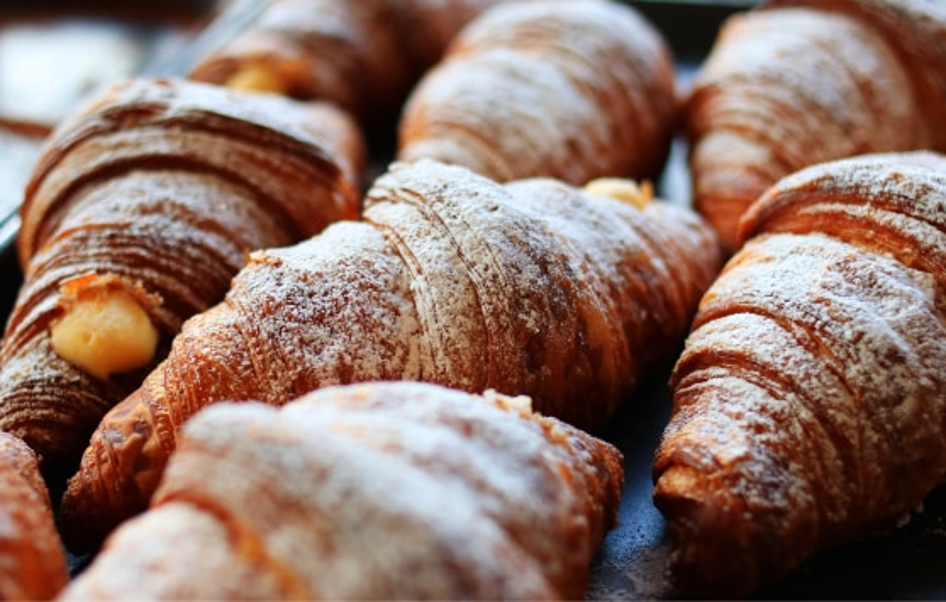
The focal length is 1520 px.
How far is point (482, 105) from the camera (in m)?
0.423
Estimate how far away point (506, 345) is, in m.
0.319
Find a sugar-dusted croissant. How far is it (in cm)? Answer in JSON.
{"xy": [422, 314], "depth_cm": 32.2}
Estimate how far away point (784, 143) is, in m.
0.411
